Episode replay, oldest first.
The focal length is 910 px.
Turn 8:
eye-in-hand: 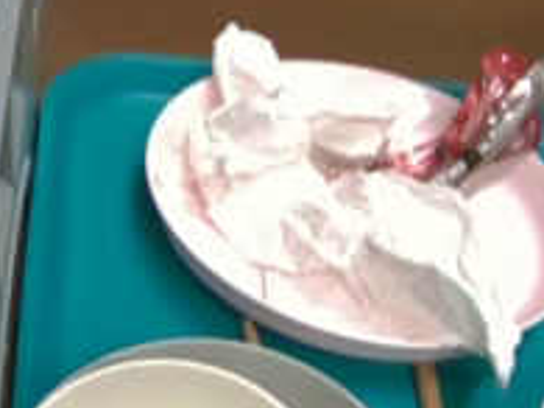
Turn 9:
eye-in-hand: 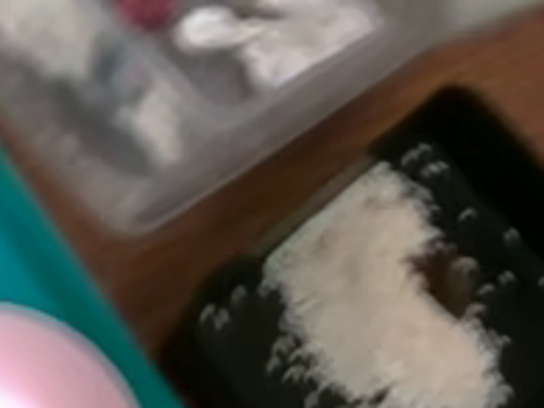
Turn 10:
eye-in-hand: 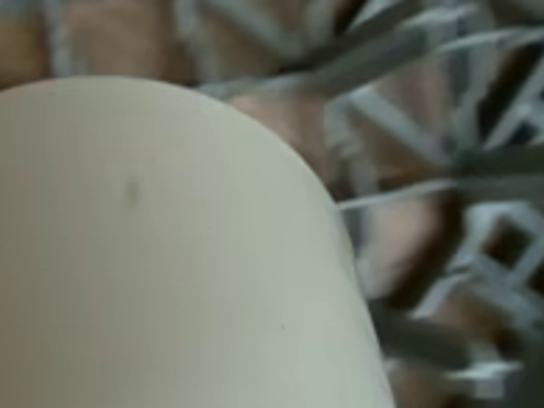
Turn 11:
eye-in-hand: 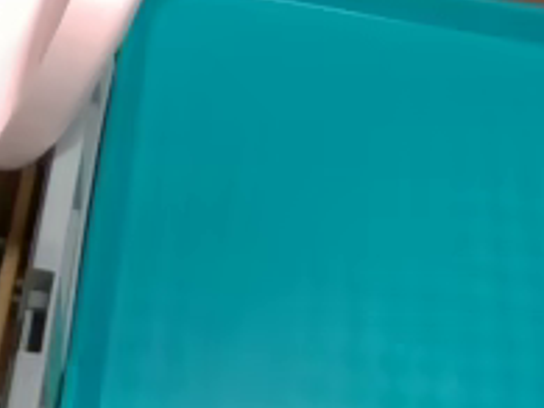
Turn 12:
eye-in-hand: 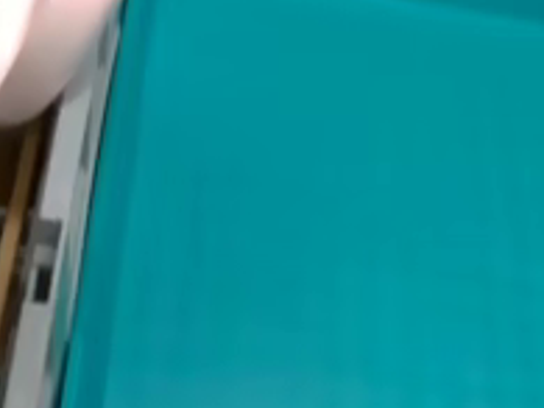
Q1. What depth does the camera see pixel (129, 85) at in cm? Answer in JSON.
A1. {"answer_cm": 42.7}

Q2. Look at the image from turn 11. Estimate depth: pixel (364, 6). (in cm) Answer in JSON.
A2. {"answer_cm": 52.2}

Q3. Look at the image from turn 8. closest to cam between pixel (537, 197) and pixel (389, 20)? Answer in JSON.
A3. {"answer": "pixel (537, 197)"}

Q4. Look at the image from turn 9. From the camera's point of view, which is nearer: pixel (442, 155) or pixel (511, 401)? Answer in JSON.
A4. {"answer": "pixel (511, 401)"}

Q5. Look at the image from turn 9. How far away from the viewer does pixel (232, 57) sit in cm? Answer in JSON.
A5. {"answer_cm": 52.3}

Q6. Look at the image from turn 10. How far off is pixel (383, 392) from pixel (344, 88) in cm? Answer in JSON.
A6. {"answer_cm": 18.3}

